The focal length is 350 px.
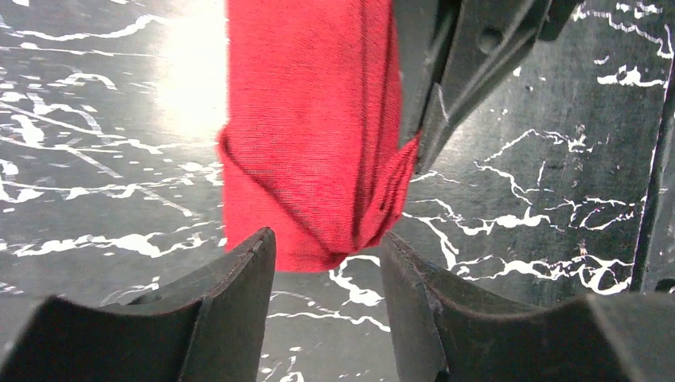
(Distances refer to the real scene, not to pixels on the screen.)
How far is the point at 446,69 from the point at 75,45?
23.1 cm

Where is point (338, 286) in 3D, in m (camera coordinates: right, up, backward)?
(0.005, -0.065, -0.241)

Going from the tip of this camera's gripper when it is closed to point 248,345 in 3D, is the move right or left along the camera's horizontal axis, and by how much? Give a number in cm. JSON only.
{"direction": "left", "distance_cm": 2.2}

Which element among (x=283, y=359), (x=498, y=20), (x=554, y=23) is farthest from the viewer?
(x=283, y=359)

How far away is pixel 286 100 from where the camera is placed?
8.50 inches

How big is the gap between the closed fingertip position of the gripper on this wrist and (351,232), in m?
0.08

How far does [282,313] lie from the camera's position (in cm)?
24.4

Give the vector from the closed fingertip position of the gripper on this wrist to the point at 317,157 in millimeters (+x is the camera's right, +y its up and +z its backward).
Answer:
(-7, 41, -71)

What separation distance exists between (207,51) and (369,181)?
13.3 cm

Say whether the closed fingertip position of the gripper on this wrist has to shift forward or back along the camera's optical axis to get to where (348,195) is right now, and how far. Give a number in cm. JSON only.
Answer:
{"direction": "forward", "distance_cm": 7.4}

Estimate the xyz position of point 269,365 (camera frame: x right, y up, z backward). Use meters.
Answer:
(-0.045, -0.126, -0.251)

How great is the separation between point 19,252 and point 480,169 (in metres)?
0.32

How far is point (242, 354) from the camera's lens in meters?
0.09

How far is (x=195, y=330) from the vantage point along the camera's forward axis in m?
0.06

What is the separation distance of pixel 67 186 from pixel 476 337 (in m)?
0.27

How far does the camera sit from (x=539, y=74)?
0.22 meters

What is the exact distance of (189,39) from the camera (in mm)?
217

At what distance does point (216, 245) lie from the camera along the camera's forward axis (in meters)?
0.24

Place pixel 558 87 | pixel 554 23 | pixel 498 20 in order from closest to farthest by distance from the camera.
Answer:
1. pixel 498 20
2. pixel 554 23
3. pixel 558 87

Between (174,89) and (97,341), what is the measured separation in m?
0.21

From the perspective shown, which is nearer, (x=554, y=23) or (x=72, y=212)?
(x=554, y=23)

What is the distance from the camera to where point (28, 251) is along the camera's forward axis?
240 mm

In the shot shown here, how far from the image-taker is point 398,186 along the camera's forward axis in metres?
0.17

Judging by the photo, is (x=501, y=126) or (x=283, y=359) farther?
(x=283, y=359)

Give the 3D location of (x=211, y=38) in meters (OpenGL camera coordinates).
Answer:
(-0.076, 0.099, -0.217)

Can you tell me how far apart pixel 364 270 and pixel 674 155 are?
21.8 cm

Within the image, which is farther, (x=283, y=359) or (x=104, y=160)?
(x=283, y=359)
